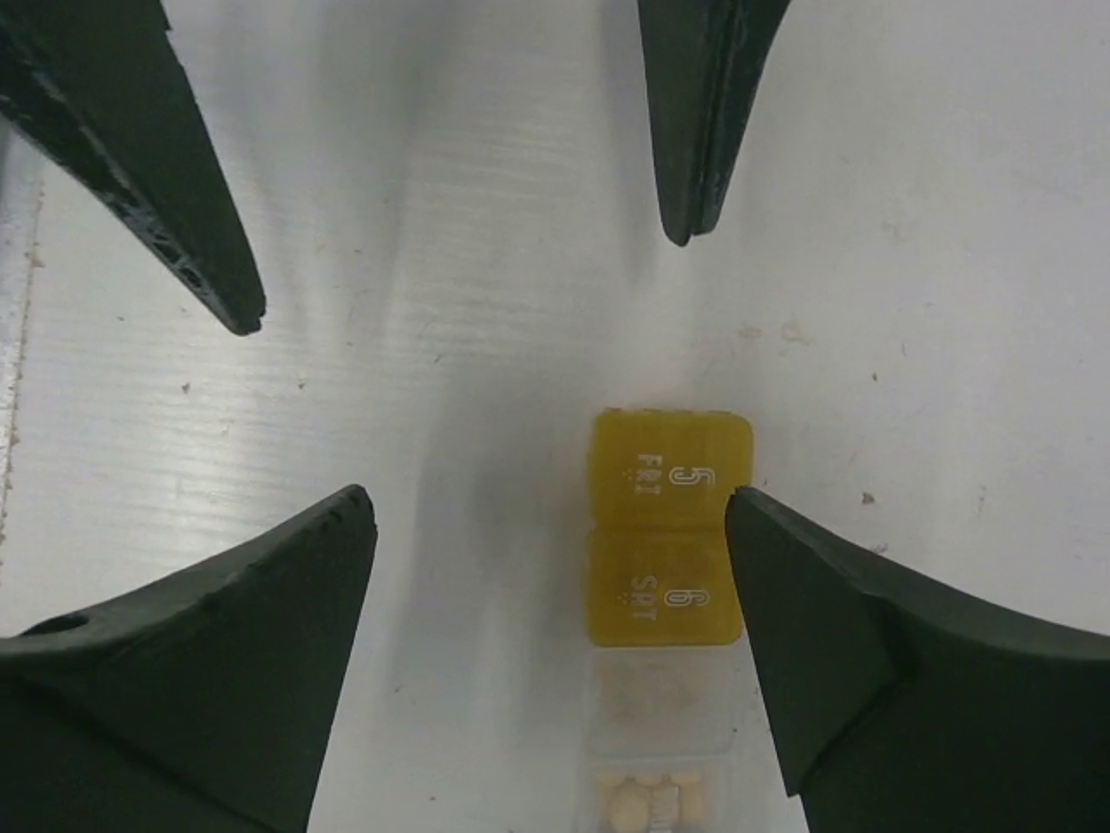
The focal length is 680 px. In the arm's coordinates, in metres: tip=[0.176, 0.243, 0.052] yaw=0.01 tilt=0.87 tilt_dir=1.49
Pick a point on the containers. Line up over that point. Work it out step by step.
Containers: at (670, 531)
Where the gripper would land: (538, 483)
Offset right in the image ~ 0.031 m
Offset up in the image ~ -0.010 m
Image right, in the arm's axes = (cos(yaw), sin(yaw)) = (cos(0.01), sin(0.01)) = (1.000, 0.010)
Image up, in the arm's axes = (-sin(yaw), cos(yaw)) = (-0.010, 1.000)
Move = offset right * image right + offset up * image up = 0.031 * (1.000, 0.010) + (-0.010) * (-0.010, 1.000) = (0.031, -0.010) m
New position = tip + move = (0.176, 0.243) + (0.031, -0.010) = (0.207, 0.233) m
Length of the move = sqrt(0.031**2 + (-0.010)**2) = 0.033 m
Lined up before moving (within 0.02 m)? 0.033 >= 0.02, so no
